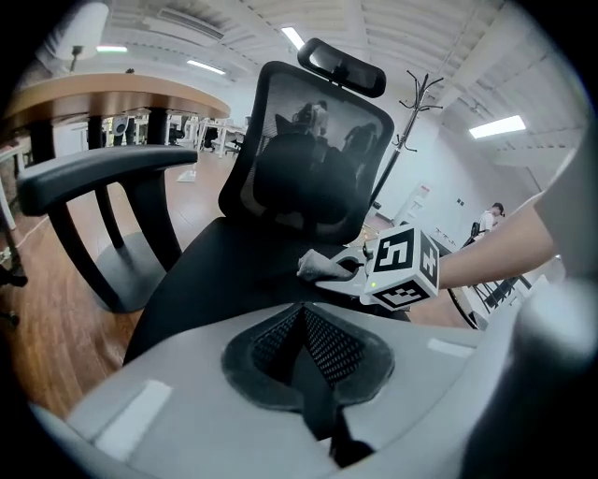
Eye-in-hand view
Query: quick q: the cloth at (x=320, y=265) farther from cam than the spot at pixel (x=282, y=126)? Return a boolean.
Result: False
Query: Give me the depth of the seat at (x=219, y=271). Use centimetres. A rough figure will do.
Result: Approximately 22 cm
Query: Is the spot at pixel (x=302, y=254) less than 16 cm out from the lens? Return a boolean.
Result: False
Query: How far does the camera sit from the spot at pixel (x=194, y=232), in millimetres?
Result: Approximately 882 mm
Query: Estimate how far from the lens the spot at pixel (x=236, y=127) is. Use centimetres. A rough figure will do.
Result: Approximately 273 cm
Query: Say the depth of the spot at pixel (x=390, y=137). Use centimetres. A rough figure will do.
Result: Approximately 42 cm
